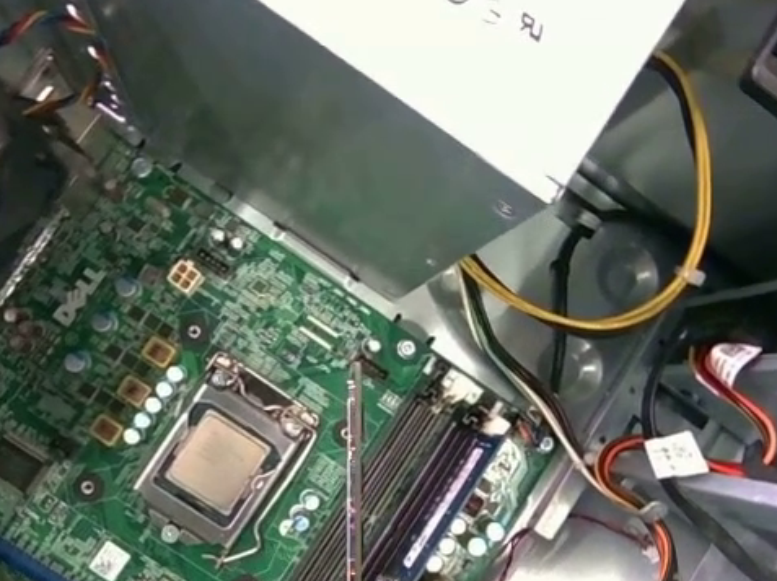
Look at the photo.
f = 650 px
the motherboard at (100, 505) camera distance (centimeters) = 25.6
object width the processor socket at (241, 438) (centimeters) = 4.7
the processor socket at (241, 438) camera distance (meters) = 0.257
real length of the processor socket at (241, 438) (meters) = 0.067
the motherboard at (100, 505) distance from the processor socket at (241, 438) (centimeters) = 6.3
